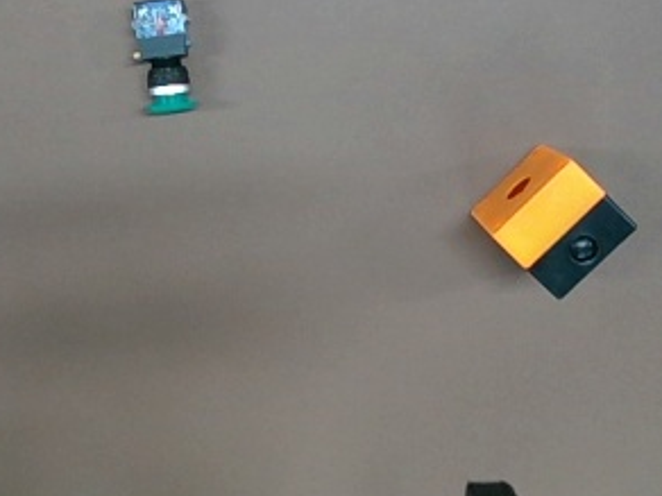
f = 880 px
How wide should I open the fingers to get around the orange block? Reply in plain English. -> Something like 7.1 cm.
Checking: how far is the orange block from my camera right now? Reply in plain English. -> Looks like 57.0 cm.
